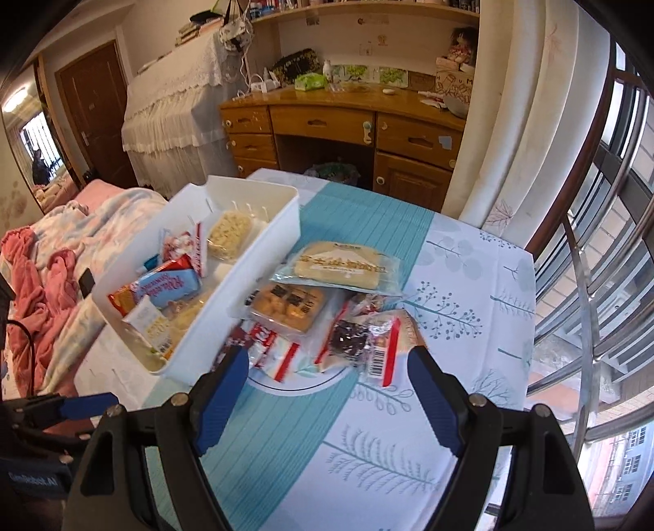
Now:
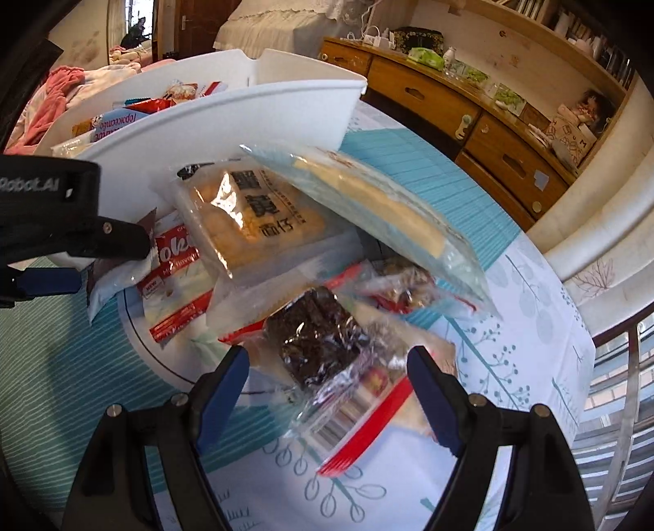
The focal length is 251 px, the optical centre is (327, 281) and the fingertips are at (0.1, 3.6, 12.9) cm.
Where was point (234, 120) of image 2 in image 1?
[251, 264]
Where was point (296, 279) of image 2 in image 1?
[326, 322]
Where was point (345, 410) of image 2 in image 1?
[376, 358]
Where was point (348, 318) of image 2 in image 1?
[355, 325]
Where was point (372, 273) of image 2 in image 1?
[354, 304]
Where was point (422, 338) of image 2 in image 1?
[389, 315]
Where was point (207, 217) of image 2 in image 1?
[273, 316]
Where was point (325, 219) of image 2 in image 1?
[321, 290]
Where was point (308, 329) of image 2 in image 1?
[344, 338]
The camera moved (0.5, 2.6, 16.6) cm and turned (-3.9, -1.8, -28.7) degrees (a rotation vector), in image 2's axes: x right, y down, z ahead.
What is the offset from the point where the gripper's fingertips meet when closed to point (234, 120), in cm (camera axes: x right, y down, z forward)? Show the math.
Match in image 1: (251, 264)
Lens distortion: too large to triangulate
Depth: about 13.3 cm
Right of the camera: about -6.3 cm
Down from the camera: about -10.7 cm
Offset = (right, down, depth) - fingertips = (-6.3, -10.7, 13.3) - (0.1, 3.6, 12.9) = (-6.4, -14.3, 0.4) cm
Would the fingertips close on that exact spot? no
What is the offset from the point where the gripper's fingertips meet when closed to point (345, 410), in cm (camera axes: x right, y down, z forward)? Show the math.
Match in image 1: (376, 358)
Lens distortion: large, but it has little effect on this depth
Corrected for the turn = (376, 358) rotated by (3.9, 1.8, 28.7) degrees = (345, 356)
Disparity in y = 356 - 410 = -54 px
Pixels from centre = 356 - 281 = 75 px
Depth = (focal length * move down - pixels from centre * move ahead) / disparity = (251 * 2.6 - 75 * 16.6) / (-54) = (652.6 - 1245) / (-54) = -592.4 / (-54) = 11.0 cm
Right of the camera: about 0.8 cm
Down from the camera: about 6.3 cm
Offset = (right, down, depth) - fingertips = (0.8, 6.3, 11.0) - (0.1, 3.6, 12.9) = (0.7, 2.7, -1.9) cm
Would the fingertips close on that exact spot? no
